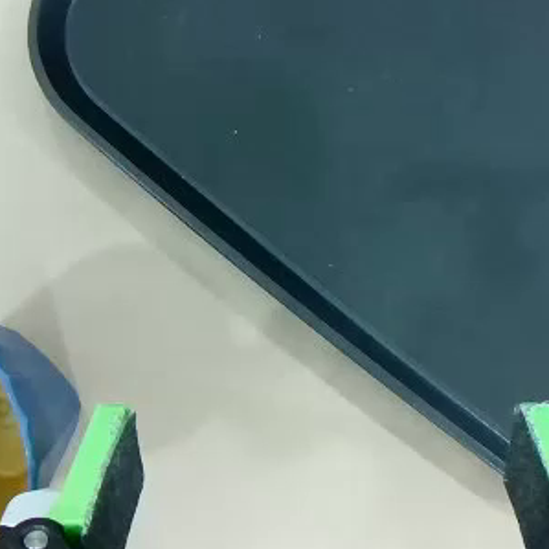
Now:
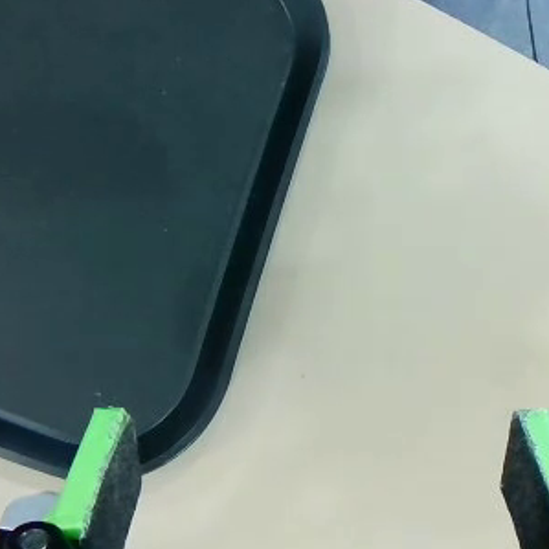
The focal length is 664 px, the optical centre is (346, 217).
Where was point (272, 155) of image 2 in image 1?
out of view
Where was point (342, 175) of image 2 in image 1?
out of view
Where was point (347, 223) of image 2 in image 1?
out of view
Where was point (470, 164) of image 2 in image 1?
out of view
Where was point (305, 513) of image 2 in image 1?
out of view
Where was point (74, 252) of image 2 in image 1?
out of view
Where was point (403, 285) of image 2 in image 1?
out of view
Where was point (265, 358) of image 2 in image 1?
out of view
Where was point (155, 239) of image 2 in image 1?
out of view
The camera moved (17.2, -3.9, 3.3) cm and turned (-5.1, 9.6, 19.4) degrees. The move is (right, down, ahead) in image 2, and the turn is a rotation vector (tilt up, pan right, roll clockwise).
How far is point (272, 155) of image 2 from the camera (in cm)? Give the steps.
In image 1: out of view, so can't triangulate
Depth by eye ≈ 30.5 cm
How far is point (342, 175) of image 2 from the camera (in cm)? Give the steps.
In image 1: out of view, so can't triangulate
Depth by eye ≈ 32.3 cm
